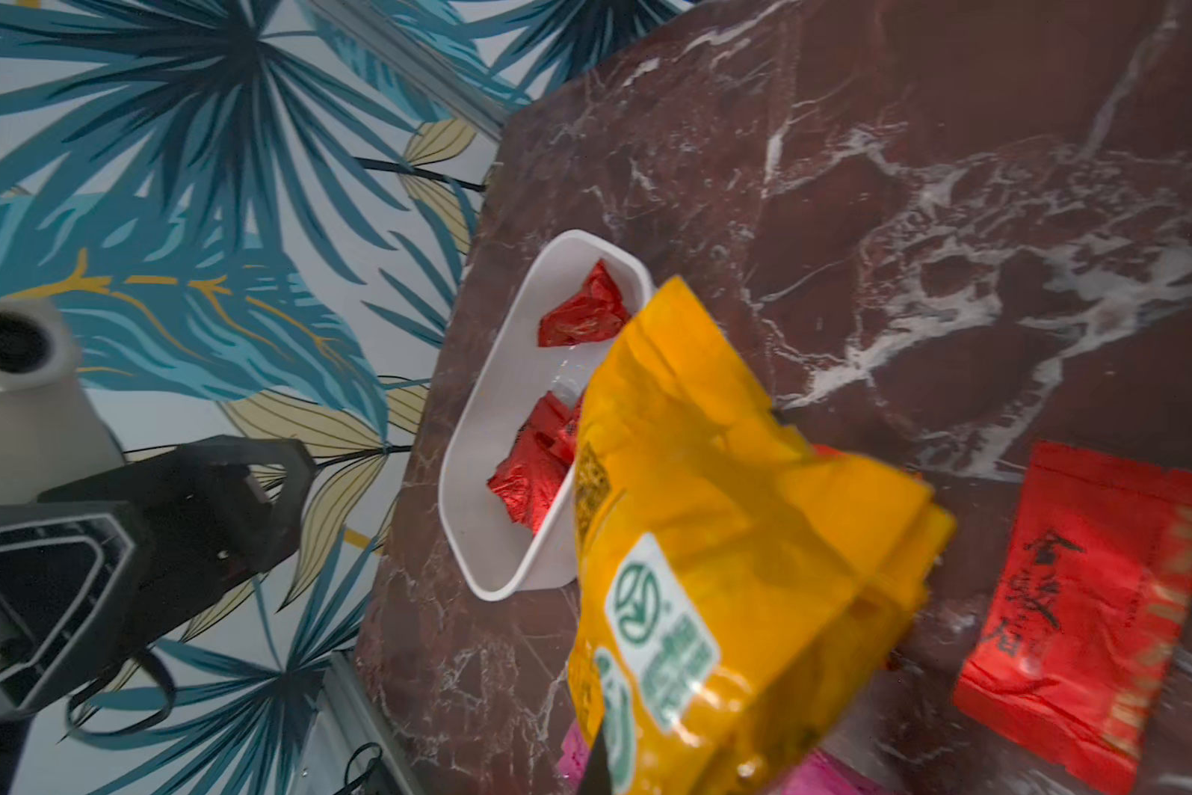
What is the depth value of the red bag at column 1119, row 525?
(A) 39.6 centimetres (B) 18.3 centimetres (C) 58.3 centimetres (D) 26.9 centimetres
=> B
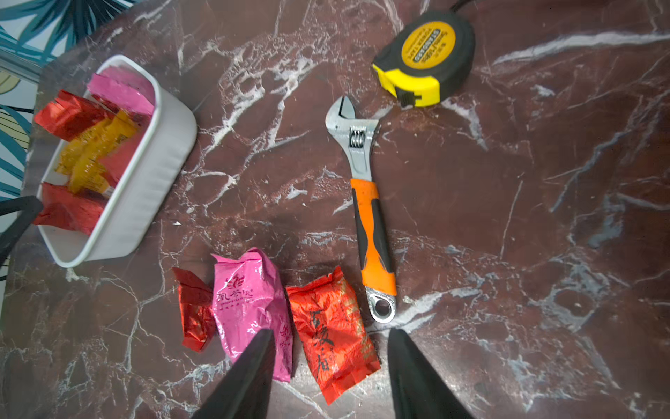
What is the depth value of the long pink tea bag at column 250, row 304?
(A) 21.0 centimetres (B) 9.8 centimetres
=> A
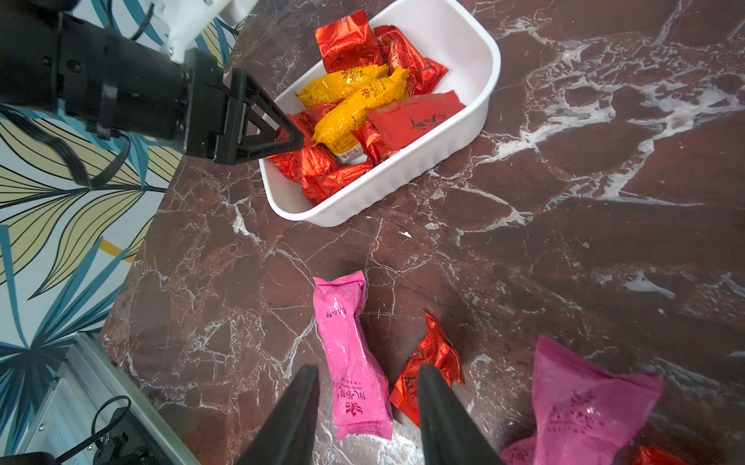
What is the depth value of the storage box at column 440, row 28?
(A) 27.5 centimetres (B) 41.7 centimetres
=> A
